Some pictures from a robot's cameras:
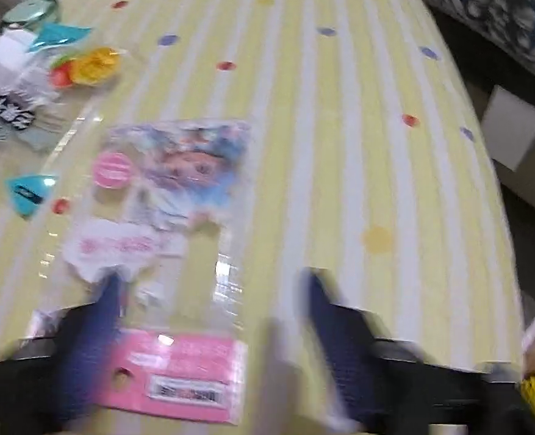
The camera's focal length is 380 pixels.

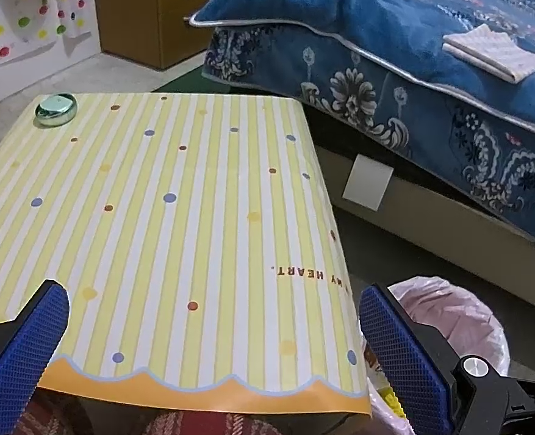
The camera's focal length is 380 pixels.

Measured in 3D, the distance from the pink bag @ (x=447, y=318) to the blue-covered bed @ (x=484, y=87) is 382 mm.
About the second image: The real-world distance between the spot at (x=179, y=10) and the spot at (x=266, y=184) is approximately 1327 mm.
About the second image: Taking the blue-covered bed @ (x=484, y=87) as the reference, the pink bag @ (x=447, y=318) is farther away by 76 mm.
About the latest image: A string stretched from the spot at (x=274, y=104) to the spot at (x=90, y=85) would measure 1179 mm.
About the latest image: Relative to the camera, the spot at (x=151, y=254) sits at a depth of 363 mm.
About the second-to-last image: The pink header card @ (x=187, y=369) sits 143 mm from the camera.
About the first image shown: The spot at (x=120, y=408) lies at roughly 132 mm from the camera.
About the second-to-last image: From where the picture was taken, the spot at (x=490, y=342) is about 147 mm away.
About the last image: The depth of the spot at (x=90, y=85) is 1411 mm.
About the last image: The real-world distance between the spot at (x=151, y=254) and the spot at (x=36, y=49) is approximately 1505 mm.
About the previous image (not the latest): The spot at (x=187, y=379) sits 140 mm from the camera.
